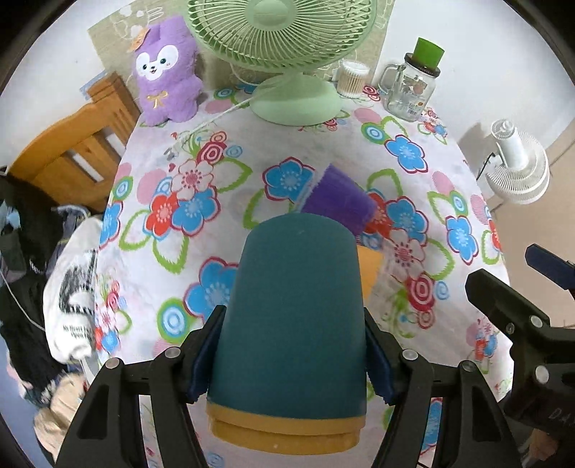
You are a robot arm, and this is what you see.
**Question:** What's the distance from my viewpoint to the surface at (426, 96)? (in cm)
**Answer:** Somewhere near 28.3 cm.

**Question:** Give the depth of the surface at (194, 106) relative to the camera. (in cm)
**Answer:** 33.2 cm from the camera.

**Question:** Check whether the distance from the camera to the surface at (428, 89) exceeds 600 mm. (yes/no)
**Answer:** no

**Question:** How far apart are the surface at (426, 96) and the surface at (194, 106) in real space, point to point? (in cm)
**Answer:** That's roughly 44.6 cm.

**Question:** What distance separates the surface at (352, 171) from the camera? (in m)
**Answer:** It's roughly 0.307 m from the lens.

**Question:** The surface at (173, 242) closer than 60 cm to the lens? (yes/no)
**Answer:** yes

